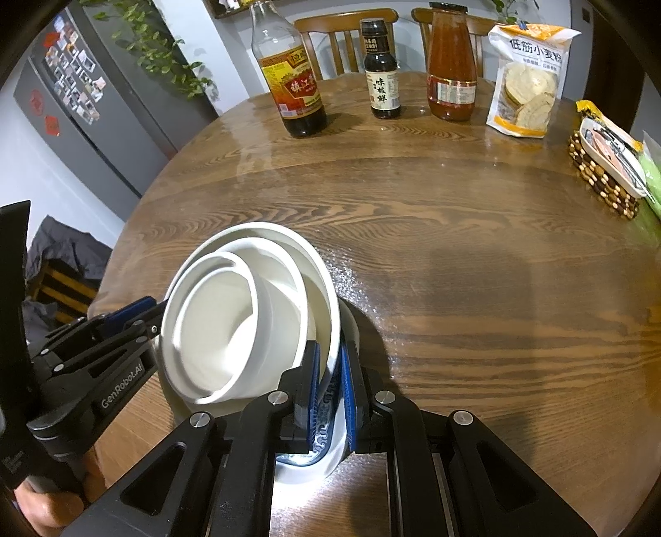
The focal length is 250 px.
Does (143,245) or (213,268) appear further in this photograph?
(143,245)

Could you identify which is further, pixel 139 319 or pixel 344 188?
pixel 344 188

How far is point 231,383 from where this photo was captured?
10.6 cm

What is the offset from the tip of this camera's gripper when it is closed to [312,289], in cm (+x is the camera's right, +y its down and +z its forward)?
(-1.0, -3.2, 1.2)

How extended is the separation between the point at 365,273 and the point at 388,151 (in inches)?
6.73

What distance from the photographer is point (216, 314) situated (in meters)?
0.161

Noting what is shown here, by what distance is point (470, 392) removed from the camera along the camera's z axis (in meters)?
0.154

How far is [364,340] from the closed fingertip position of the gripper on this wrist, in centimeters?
6.7

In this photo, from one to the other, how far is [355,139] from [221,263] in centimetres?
26.2

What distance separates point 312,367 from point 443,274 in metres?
0.150

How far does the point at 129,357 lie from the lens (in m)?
0.089

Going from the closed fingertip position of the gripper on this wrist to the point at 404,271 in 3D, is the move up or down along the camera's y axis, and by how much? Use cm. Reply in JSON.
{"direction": "up", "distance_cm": 4.6}

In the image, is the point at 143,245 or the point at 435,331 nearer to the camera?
the point at 435,331

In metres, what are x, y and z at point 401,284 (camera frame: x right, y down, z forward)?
(0.060, 0.001, 0.203)

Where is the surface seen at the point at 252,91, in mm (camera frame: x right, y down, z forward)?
(-405, -1024, 1035)

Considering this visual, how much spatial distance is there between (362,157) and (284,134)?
0.502ft

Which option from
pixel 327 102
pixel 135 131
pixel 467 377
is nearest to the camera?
pixel 467 377

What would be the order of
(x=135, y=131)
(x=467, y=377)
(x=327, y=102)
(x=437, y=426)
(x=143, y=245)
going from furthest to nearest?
(x=135, y=131) → (x=327, y=102) → (x=143, y=245) → (x=467, y=377) → (x=437, y=426)

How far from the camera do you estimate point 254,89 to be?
104.5 cm

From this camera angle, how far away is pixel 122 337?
0.105m

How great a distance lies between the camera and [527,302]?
6.62 inches

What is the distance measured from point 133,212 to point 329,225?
1.398 ft

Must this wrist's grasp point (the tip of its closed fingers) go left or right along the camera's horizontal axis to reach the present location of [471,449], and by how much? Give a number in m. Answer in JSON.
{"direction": "right", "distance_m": 0.038}

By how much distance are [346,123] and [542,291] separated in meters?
0.337

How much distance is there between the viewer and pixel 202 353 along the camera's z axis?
15.2cm

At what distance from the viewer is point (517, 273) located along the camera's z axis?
0.181 meters

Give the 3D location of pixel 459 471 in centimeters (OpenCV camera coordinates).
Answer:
(3.5, 5.0, 4.7)
